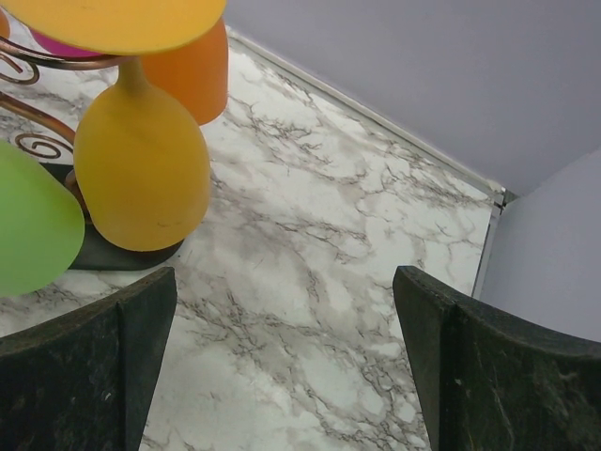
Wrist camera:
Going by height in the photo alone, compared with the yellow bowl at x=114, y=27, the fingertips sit lower.
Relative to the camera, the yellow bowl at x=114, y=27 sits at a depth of 117 millimetres.
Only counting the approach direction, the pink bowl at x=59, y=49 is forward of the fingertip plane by 37 millimetres.
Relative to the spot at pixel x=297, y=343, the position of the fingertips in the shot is higher.
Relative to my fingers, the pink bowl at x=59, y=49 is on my left.
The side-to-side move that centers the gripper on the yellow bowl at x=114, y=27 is 53 millimetres to the left.
